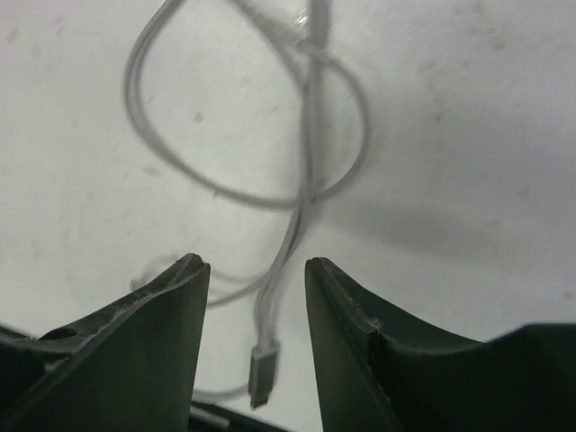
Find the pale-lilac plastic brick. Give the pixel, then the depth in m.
pale-lilac plastic brick not found
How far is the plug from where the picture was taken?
0.255 m
